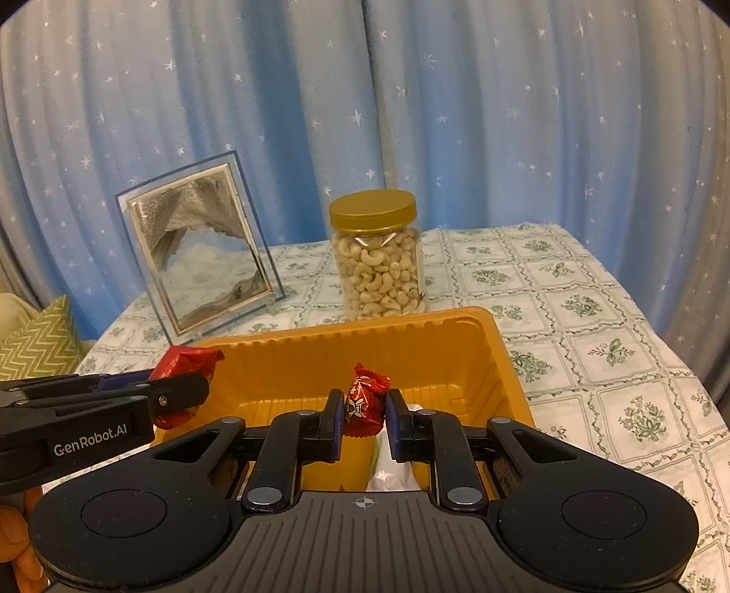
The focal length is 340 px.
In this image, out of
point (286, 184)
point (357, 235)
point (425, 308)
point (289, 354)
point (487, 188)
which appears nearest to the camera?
point (289, 354)

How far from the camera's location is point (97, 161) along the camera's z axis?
58.4 cm

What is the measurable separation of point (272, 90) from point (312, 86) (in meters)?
0.14

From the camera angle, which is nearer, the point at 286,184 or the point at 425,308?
the point at 425,308

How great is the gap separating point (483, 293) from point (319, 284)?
0.23m

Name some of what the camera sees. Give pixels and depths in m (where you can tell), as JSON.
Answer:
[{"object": "white wrapper", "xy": [392, 474], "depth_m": 0.215}, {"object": "tray", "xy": [410, 328], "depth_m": 0.279}, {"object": "green cushion", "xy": [36, 337]}, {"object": "green-patterned cloth", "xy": [593, 319], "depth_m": 0.330}, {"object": "small red wrapped candy", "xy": [365, 399], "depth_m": 0.139}]

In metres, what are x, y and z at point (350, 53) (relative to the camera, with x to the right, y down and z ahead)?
(-0.023, -0.428, 0.435)

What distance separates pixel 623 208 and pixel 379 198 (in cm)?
63.3

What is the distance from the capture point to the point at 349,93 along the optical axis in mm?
481

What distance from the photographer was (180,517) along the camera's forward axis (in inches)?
1.80

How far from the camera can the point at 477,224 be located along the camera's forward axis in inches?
24.97

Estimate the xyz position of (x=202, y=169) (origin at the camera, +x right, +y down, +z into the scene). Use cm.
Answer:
(-20.9, -18.9, 37.8)

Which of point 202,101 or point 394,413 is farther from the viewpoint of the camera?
point 202,101

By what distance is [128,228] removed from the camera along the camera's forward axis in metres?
0.34

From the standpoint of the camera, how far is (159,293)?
376mm

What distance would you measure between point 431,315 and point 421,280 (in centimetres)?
10.6

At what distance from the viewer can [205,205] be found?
15.31 inches

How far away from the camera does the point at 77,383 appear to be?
14.4 centimetres
